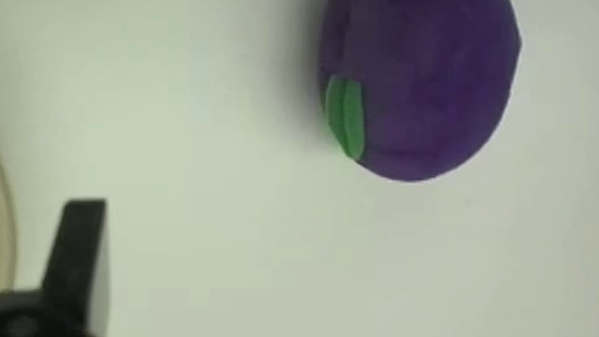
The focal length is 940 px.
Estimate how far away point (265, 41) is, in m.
0.347
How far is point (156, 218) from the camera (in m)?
0.351
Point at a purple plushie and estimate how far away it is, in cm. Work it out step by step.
Pixel: (422, 44)
Opposite edges: (323, 27), (513, 72)
Apparent size = √((513 - 323)² + (72 - 27)²) = 195 px
Physical size ≈ 6.5 cm
Distance from the camera = focal length · physical size / apparent size = 940 · 6.5 / 195 = 31.3 cm
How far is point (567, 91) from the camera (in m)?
0.381
